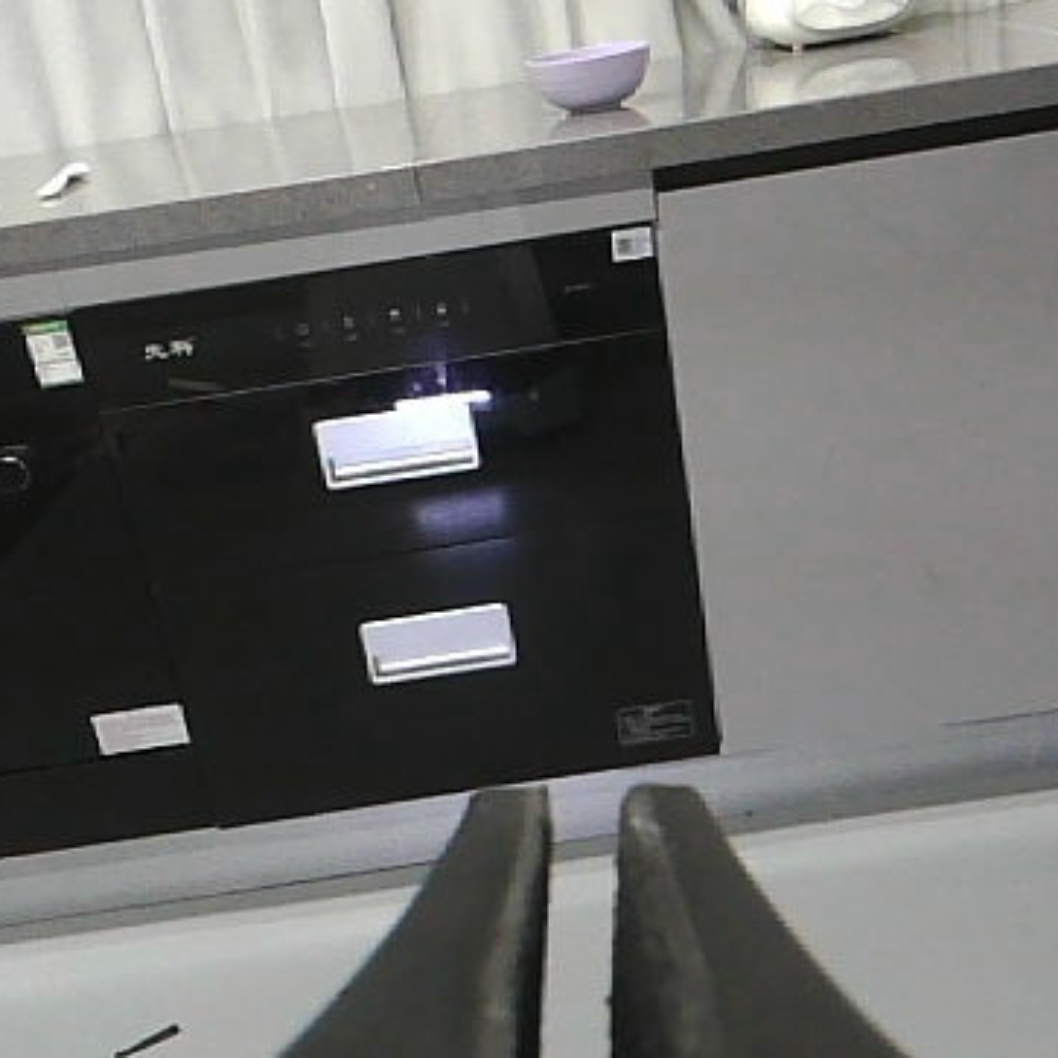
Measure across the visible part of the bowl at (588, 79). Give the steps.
Real span ≈ 10.9 cm
Edge pixels: (540, 88), (644, 71)
Span in pixels = sqrt((644 - 540)^2 + (88 - 71)^2) = 105 px
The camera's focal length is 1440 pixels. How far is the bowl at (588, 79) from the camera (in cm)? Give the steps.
Distance = focal length * real span / span in pixels = 1440 * 10.9 / 105 = 149.5 cm
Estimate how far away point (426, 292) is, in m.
1.433
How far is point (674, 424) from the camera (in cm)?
149.6
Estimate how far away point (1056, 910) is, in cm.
147.8
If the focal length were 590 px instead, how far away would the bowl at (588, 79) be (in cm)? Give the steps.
Distance = focal length * real span / span in pixels = 590 * 10.9 / 105 = 61.2 cm
